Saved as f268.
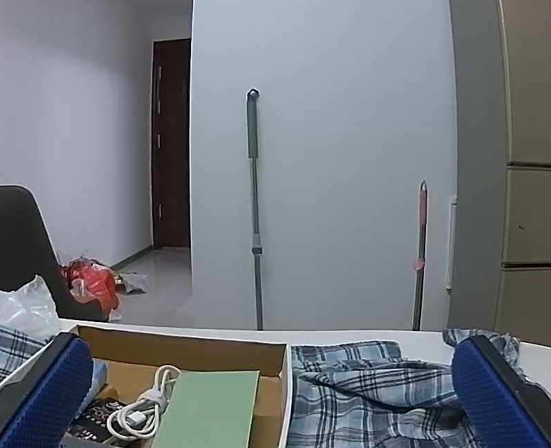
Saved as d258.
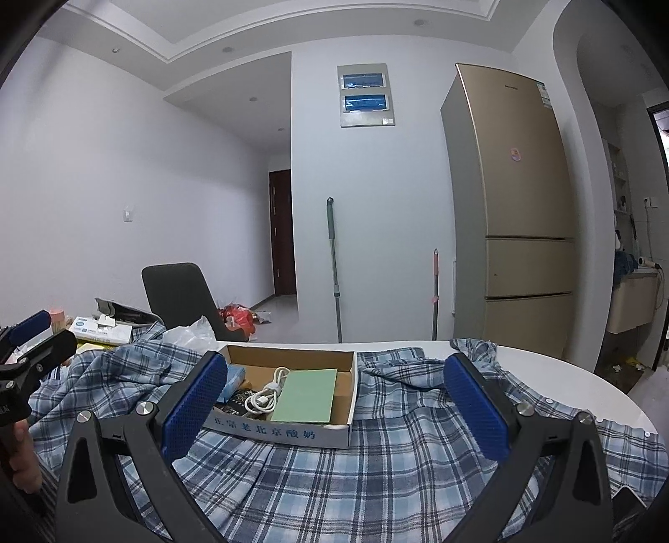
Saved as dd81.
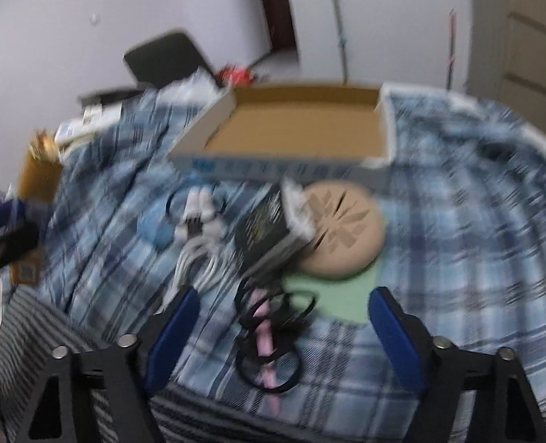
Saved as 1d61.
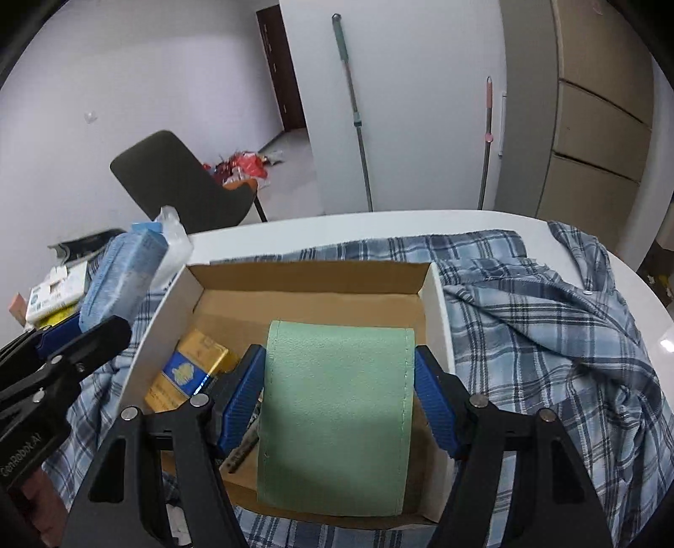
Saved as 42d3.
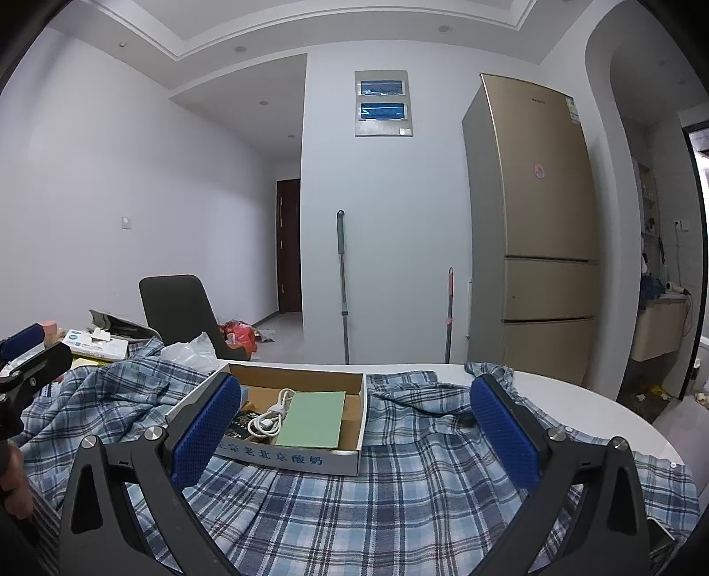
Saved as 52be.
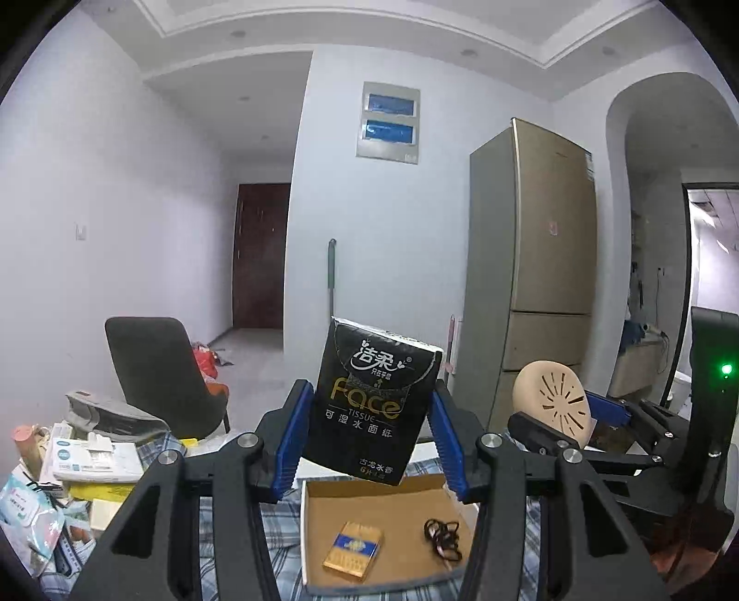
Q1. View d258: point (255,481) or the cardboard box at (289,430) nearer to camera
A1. Going with point (255,481).

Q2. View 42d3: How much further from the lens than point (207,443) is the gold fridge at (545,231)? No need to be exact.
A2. by 0.8 m

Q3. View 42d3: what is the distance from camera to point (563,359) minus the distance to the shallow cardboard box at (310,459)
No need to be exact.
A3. The gap is 0.7 m.

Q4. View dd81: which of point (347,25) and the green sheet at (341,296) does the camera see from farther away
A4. It would be point (347,25).

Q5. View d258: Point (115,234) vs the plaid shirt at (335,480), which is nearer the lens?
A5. It looks like the plaid shirt at (335,480) is nearer.

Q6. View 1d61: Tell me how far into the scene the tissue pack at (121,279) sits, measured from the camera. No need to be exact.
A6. Estimated at 0.1 m.

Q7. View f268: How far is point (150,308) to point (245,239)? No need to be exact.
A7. I get 1.5 m.

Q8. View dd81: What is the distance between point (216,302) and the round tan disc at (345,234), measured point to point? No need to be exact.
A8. approx 0.1 m

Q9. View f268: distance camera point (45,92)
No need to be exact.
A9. That's 2.4 m.

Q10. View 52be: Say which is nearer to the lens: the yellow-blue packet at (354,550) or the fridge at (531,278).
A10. The yellow-blue packet is closest.

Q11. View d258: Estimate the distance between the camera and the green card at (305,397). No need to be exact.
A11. It's roughly 0.3 m from the lens.

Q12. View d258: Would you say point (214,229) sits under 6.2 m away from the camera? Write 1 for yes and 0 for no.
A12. 1

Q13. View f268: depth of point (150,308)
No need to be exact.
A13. That's 2.7 m.

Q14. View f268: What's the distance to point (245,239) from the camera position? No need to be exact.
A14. It's roughly 1.5 m from the lens.

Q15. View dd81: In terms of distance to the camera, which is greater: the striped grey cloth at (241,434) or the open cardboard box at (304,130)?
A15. The open cardboard box, by depth.

